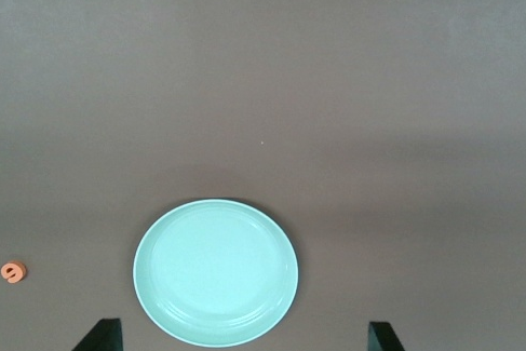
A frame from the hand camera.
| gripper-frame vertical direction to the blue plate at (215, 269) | Down. |
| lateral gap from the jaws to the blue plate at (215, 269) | 6.3 centimetres to the left. |
